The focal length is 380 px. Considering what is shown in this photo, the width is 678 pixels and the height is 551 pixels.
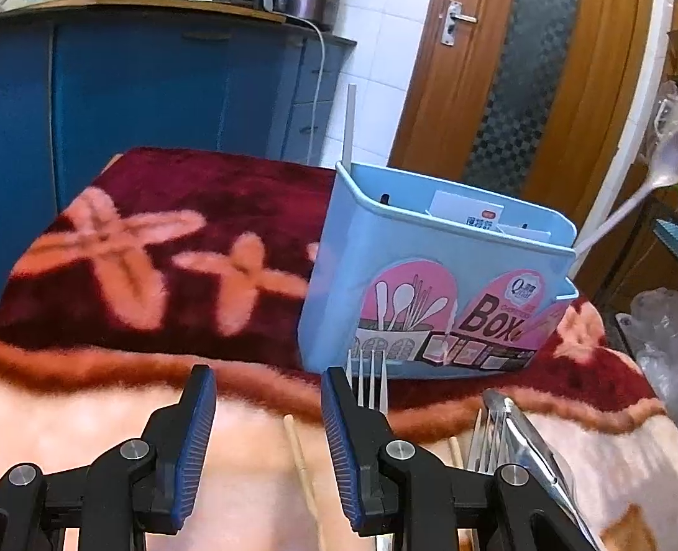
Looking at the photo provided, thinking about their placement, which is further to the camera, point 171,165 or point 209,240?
point 171,165

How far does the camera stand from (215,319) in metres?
0.226

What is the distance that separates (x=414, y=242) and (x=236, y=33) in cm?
84.2

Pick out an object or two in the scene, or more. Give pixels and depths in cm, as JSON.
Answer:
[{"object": "blue box", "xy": [435, 287], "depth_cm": 19.2}]

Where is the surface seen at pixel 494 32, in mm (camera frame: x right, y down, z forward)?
(602, -853, 1100)

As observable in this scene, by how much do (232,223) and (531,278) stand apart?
23.7cm

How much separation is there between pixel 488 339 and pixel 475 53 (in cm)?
132.0

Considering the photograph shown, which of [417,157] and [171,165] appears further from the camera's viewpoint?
[417,157]

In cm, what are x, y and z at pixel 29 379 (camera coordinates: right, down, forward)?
(-15.5, 5.5, 14.4)

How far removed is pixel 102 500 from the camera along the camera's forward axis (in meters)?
0.053

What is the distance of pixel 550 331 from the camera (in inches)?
10.07

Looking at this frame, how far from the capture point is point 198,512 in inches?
5.11

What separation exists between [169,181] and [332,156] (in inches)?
53.31

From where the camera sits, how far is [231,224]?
317mm

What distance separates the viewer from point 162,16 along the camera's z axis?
0.534 m

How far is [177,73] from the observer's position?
655mm

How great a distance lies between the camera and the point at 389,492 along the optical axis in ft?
0.226

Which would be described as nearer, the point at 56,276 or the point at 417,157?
the point at 56,276
